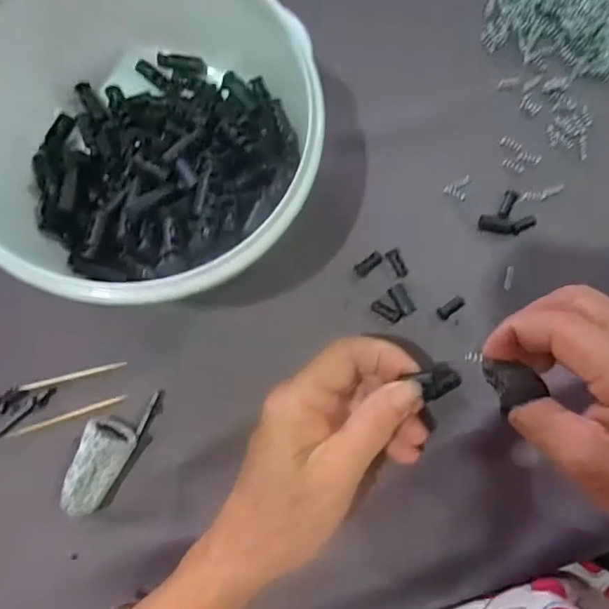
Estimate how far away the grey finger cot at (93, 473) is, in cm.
25.7
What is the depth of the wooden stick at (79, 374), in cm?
27.0
